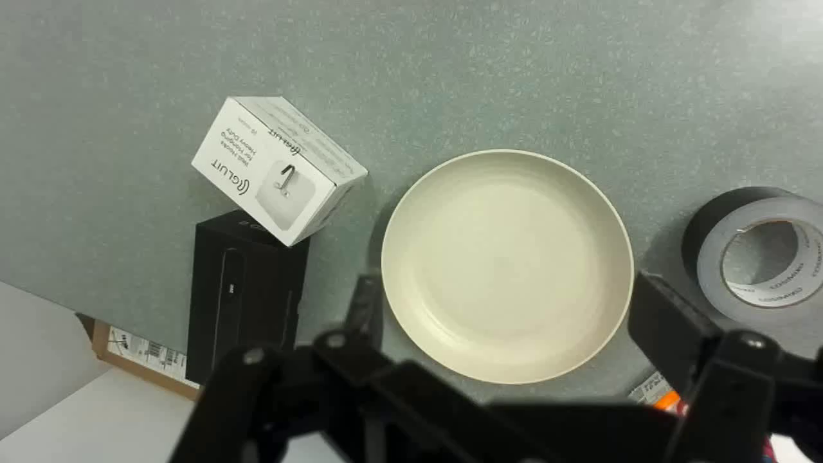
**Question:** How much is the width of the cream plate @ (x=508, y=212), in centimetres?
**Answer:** 25.3 centimetres

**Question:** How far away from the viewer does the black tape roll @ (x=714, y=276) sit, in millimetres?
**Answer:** 415 millimetres

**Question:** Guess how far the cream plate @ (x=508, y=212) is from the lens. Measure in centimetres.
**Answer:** 49.3 centimetres

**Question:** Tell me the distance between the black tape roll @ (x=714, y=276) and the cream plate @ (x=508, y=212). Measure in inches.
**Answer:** 7.6 inches

